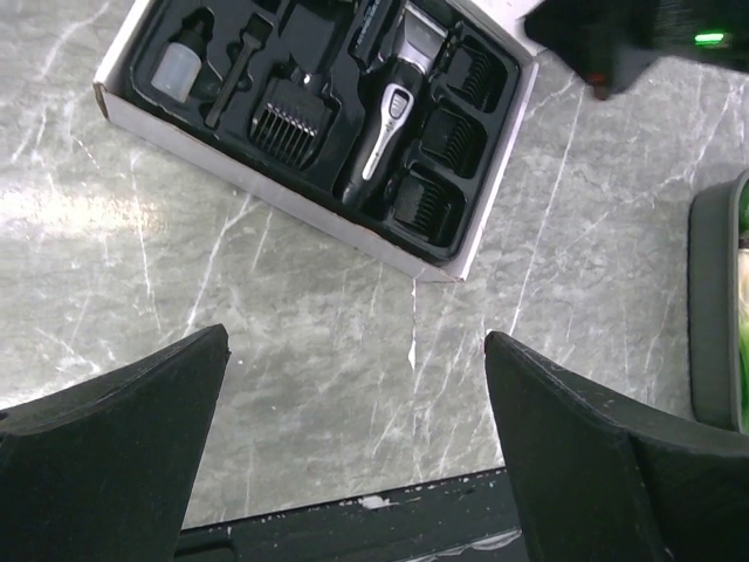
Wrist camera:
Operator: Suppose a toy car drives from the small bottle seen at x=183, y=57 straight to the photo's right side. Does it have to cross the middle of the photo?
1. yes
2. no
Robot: 1
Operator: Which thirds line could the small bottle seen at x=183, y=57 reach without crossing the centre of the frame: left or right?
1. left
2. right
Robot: 1
